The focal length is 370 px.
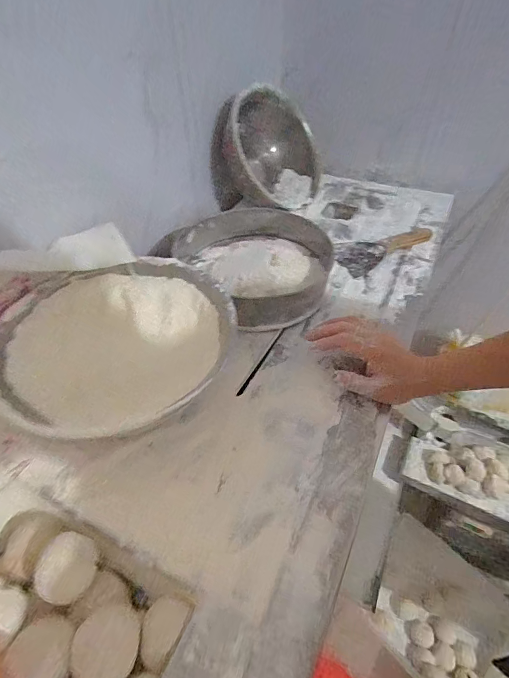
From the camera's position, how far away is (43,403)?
41.5cm

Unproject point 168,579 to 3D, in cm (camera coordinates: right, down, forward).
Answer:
(-7.8, 22.0, 33.7)

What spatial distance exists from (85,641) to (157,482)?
0.138 m

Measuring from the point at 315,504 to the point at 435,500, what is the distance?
2.711 ft

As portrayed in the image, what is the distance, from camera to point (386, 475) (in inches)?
41.90

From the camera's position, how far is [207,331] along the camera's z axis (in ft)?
1.592

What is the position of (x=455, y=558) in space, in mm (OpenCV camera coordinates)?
(592, 645, 1084)

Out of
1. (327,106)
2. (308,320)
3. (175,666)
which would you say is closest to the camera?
(175,666)

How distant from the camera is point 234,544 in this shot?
1.151ft

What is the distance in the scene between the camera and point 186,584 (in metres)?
0.331

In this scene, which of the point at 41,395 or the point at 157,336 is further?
the point at 157,336

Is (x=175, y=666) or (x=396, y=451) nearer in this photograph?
(x=175, y=666)

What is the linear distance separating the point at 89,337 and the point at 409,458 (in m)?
0.900

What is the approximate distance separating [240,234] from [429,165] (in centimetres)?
50.5

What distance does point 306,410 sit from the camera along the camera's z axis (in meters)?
0.454

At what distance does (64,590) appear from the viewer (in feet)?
1.038

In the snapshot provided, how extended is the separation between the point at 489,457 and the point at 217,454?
87.2cm

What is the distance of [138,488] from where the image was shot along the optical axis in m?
0.389

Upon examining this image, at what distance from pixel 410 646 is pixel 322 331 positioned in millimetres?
1011

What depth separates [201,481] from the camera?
393 mm

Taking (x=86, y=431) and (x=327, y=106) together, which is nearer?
(x=86, y=431)

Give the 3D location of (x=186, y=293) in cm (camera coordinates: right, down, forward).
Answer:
(-9.5, -6.4, 51.4)

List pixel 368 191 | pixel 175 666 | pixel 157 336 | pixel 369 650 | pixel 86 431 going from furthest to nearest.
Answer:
1. pixel 369 650
2. pixel 368 191
3. pixel 157 336
4. pixel 86 431
5. pixel 175 666
